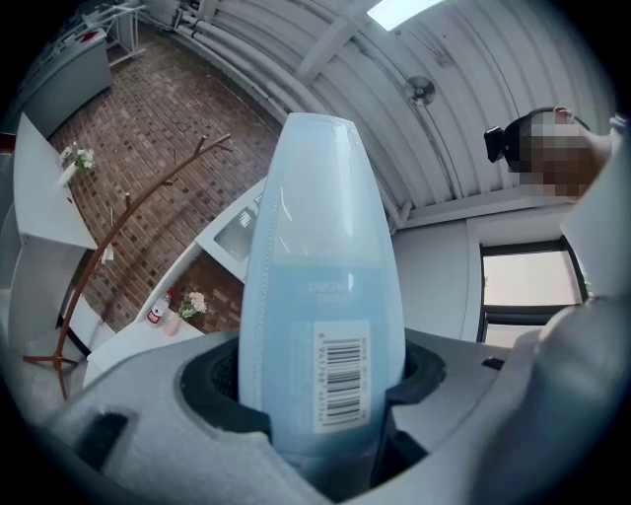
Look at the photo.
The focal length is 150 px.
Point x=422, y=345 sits 0.06 metres from the camera.
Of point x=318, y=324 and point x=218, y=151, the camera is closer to point x=318, y=324.
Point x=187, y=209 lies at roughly 0.78 metres from the camera.
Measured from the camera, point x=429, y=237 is 1.31 metres away.
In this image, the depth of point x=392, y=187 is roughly 1.50 metres.
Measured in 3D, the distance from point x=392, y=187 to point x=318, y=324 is 1.83 metres.
